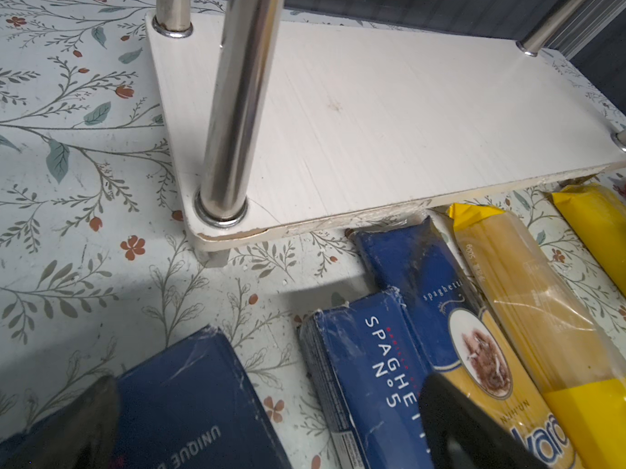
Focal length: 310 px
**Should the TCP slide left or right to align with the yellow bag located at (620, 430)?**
right

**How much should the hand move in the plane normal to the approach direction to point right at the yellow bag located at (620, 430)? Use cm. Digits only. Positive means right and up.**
(23.3, -12.1)

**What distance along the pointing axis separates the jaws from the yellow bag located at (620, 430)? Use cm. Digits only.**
5.6

